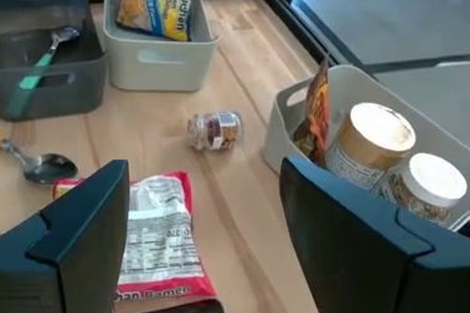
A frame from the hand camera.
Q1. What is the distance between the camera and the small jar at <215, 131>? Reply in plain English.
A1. In camera coordinates, the small jar at <215, 131> has a depth of 44.2 centimeters.

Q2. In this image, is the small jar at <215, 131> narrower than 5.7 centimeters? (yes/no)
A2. yes

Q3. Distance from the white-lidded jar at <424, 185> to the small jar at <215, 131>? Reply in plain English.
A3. The straight-line distance between the small jar at <215, 131> and the white-lidded jar at <424, 185> is 19.9 centimeters.

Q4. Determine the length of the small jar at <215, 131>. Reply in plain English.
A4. Physically, the small jar at <215, 131> is about 6.2 centimeters in length.

